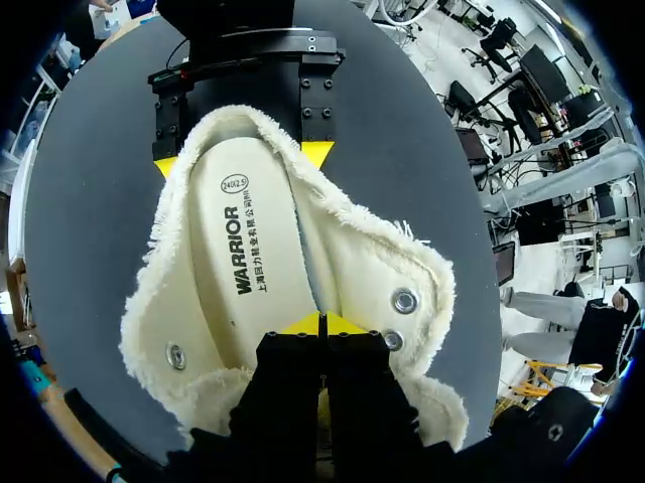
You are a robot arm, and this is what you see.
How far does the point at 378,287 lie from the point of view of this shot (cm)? approx. 8.9 centimeters
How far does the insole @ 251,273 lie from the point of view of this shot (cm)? approx. 10.4 centimeters
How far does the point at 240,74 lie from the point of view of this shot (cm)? approx. 15.0 centimeters
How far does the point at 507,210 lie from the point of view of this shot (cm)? approx. 71.9 centimeters
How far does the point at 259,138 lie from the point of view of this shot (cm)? approx. 11.5 centimeters
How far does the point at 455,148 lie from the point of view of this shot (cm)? approx. 19.3 centimeters
